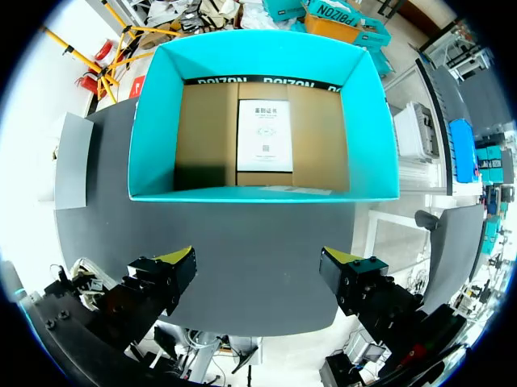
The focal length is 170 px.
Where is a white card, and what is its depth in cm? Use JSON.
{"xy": [264, 135], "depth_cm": 34.8}
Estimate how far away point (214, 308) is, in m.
0.352
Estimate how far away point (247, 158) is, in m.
0.347
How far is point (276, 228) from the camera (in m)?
0.351
